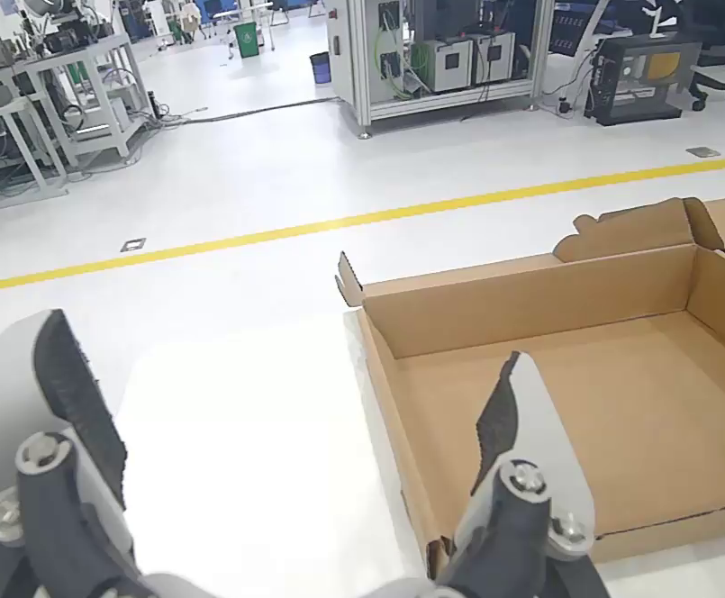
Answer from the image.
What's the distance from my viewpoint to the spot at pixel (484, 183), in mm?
2339 mm
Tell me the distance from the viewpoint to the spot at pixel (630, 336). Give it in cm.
43.1 cm
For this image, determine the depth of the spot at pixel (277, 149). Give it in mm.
3037 mm
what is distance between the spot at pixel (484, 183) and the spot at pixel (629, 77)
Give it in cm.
118.1 cm
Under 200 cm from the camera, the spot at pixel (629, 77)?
No
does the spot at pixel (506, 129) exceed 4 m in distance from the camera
No
